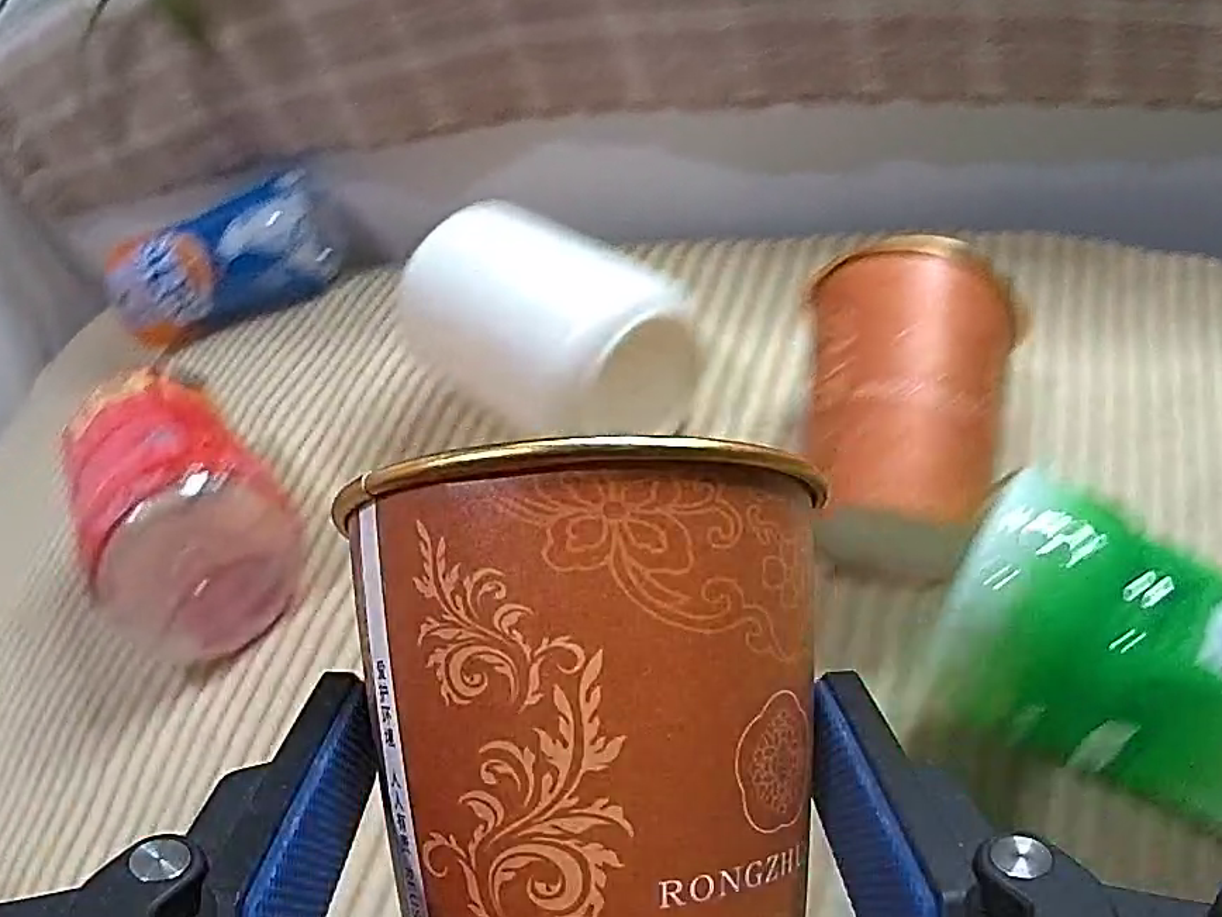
If the only one of the white cup at column 556, row 333 and the orange paper cup at column 580, row 619 left unmoved is the one nearest the lens, is the orange paper cup at column 580, row 619 left unmoved? Yes
If rows were numbered upward starting from the bottom edge, which of the white cup at column 556, row 333 or the orange paper cup at column 580, row 619 would be in a higher-numbered row? The white cup
If pixel size alone were used to judge real size, would that method underestimate or overestimate the orange paper cup at column 580, row 619 relative to the white cup at column 556, row 333? Overestimate
